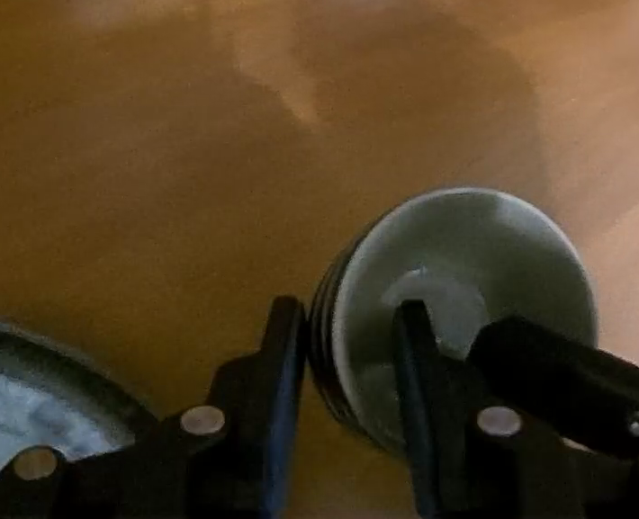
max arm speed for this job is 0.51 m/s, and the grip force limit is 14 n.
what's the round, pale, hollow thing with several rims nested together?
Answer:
a stack of bowls
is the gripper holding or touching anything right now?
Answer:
it has one finger inside the stacked bowls and the other just outside, so it's around their rim and seems to be gripping or about to grip them.
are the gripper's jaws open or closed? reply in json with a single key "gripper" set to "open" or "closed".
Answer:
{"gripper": "open"}
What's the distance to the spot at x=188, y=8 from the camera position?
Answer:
0.214 metres
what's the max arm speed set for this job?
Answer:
the max arm speed is 0.51 m/s.
